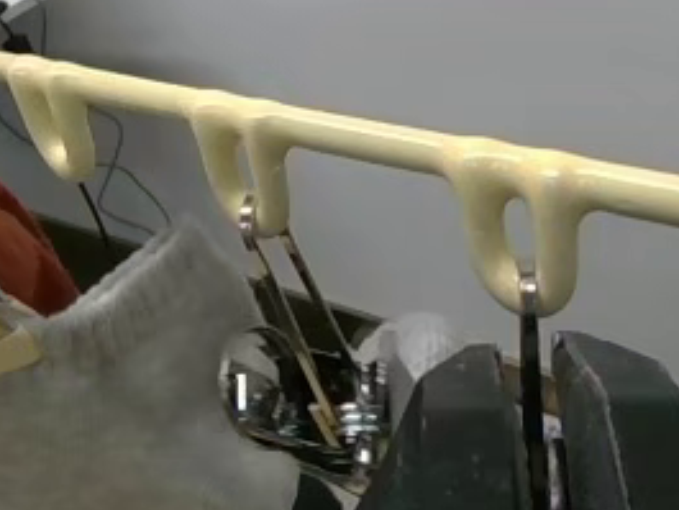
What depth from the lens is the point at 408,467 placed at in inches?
2.95

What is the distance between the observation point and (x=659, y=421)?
3.02 inches

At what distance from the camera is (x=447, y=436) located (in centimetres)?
7.7

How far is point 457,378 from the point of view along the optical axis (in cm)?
8.7

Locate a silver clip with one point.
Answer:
(521, 311)

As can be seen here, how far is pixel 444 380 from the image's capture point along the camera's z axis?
8.6 centimetres
